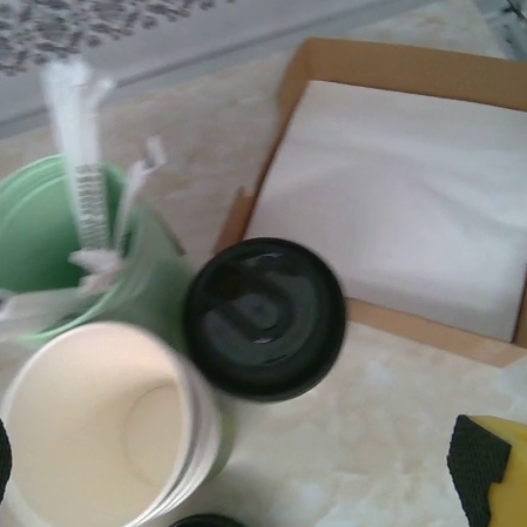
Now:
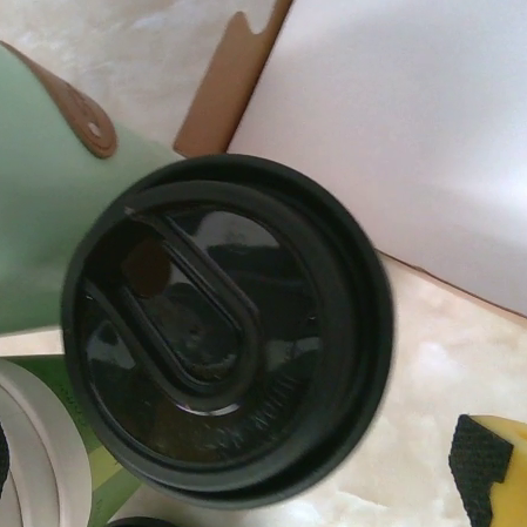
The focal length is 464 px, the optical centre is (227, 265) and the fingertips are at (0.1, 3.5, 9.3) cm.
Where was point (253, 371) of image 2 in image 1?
[289, 321]
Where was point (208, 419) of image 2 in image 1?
[269, 346]
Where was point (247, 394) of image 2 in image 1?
[286, 331]
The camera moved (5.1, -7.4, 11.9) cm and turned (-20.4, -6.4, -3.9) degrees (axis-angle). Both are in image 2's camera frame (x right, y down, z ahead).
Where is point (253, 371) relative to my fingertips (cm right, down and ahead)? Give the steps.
In image 1: (289, 321)
Lens distortion: small
Without the rotation = (289, 321) rotated by (20.4, 6.4, 3.9) degrees = (347, 159)
Disparity in y = 159 − 371 = -212 px
Pixels from centre = 159 − 265 = -106 px
Depth = (focal length × move down − pixels from centre × move ahead) / disparity = (464 × (-7.4) − (-106) × 11.9) / (-212) = (-3433.6 − (-1261.4)) / (-212) = -2172.2 / (-212) = 10.2 cm
Right of the camera = (x − centre x) × depth / focal length = (253 − 227) × 10.2 / 464 = 0.6 cm
Down from the camera = (y − centre y) × depth / focal length = (371 − 265) × 10.2 / 464 = 2.3 cm
Offset = (right, down, depth) − fingertips = (0.6, 2.3, 10.2) − (0.1, 3.5, 9.3) = (0.5, -1.2, 0.9) cm
If I closed now, would that point be between the fingertips? maybe
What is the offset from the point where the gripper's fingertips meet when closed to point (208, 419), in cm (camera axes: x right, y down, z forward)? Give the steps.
In image 1: (269, 346)
Lens distortion: small
Without the rotation = (269, 346) rotated by (20.4, 6.4, 3.9) degrees = (323, 184)
Disparity in y = 184 − 419 = -235 px
Pixels from centre = 184 − 265 = -81 px
Depth = (focal length × move down − pixels from centre × move ahead) / disparity = (464 × (-7.4) − (-81) × 11.9) / (-235) = (-3433.6 − (-963.9)) / (-235) = -2469.7 / (-235) = 10.5 cm
Right of the camera = (x − centre x) × depth / focal length = (208 − 227) × 10.5 / 464 = -0.4 cm
Down from the camera = (y − centre y) × depth / focal length = (419 − 265) × 10.5 / 464 = 3.5 cm
Offset = (right, down, depth) − fingertips = (-0.4, 3.5, 10.5) − (0.1, 3.5, 9.3) = (-0.5, 0.0, 1.2) cm
If I closed now, would that point be between the fingertips? maybe
